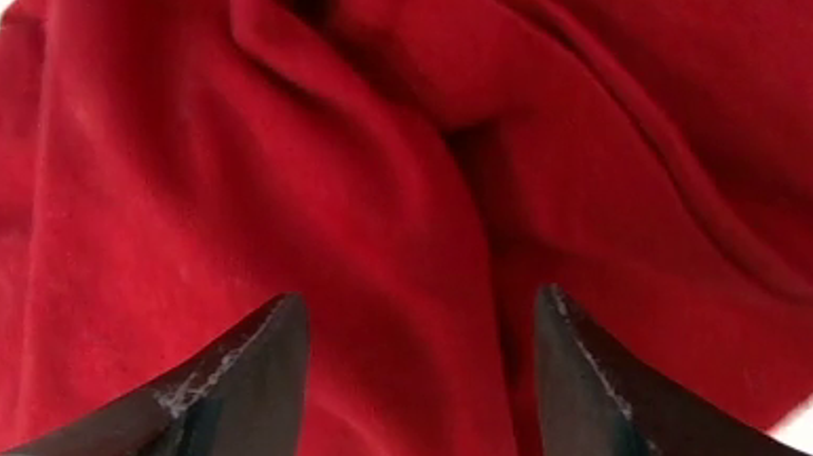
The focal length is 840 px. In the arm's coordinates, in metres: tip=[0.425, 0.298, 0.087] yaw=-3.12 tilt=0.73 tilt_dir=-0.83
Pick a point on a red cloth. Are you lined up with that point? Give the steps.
Red cloth: pixel (691, 5)
Where the gripper would land, going straight down: (478, 260)
Error right in the picture ≈ 0.034 m
Error up in the picture ≈ 0.049 m
Picture right, in the arm's axes = (cos(yaw), sin(yaw)) = (cos(-3.12), sin(-3.12)) = (-1.000, -0.022)
Picture up, in the arm's axes = (-sin(yaw), cos(yaw)) = (0.022, -1.000)
Move = error right × picture right + error up × picture up = 0.034 × (-1.000, -0.022) + 0.049 × (0.022, -1.000) = (-0.033, -0.050) m
Target = tip + move = (0.425, 0.298) + (-0.033, -0.050) = (0.392, 0.248) m
Length of the move = √((-0.033)² + (-0.050)²) = 0.060 m
Lined up (within 0.02 m)? 0.060 ≥ 0.02, so no
